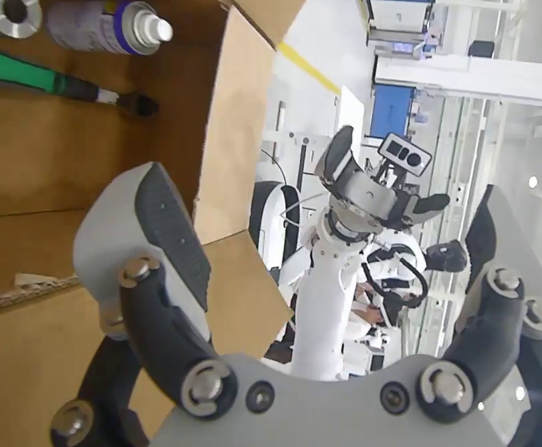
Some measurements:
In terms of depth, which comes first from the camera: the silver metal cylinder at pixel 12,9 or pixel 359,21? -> The silver metal cylinder at pixel 12,9
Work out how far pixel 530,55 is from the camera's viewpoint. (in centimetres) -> 447.8 centimetres
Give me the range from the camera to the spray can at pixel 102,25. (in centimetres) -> 26.3 centimetres
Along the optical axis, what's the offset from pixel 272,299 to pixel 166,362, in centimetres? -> -32.5 centimetres
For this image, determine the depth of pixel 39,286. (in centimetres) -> 20.1 centimetres
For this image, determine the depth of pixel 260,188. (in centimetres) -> 202.3 centimetres
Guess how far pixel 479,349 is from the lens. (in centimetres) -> 6.2 centimetres
